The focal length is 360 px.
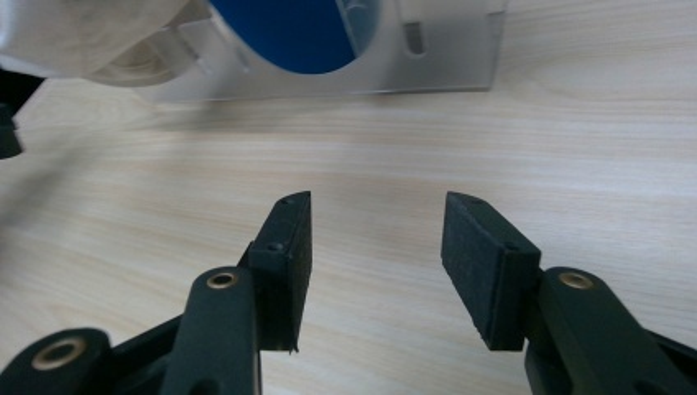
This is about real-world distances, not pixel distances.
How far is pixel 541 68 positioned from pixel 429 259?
0.119 metres

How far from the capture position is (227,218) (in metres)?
0.222

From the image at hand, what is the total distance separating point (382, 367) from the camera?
0.475 ft

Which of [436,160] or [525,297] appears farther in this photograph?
[436,160]

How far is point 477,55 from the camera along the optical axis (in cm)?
17.7

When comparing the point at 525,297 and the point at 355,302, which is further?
the point at 355,302

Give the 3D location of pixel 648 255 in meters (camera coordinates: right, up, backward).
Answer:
(0.109, -0.021, -0.128)

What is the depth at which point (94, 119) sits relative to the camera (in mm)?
368

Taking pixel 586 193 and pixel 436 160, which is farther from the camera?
pixel 436 160

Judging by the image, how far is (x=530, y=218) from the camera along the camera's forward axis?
152mm

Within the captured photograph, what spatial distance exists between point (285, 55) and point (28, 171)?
0.346m

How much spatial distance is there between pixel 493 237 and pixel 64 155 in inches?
16.54

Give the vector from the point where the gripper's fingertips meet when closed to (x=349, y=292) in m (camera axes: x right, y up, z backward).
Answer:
(-0.008, -0.038, -0.054)

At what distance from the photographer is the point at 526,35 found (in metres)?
0.202

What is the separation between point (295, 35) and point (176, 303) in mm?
160

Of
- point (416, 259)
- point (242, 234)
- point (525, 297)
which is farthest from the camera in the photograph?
point (242, 234)

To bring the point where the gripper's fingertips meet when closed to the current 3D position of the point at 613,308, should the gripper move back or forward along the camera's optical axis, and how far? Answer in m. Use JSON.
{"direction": "back", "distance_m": 0.052}

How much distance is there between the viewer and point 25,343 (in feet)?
0.774

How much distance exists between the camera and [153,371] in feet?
0.202

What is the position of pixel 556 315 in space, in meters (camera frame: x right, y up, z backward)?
(0.036, -0.020, -0.062)

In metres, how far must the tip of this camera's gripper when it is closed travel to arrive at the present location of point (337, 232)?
0.076

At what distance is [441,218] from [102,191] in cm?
27.6

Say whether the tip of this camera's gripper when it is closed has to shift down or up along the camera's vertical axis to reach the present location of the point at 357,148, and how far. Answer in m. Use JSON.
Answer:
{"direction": "up", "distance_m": 0.035}

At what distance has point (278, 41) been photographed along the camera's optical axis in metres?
0.182

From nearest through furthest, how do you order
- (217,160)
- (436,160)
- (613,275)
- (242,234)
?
(613,275)
(436,160)
(242,234)
(217,160)

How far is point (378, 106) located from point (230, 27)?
93 millimetres

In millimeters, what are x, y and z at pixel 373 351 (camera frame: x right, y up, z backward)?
(11, -65, -149)
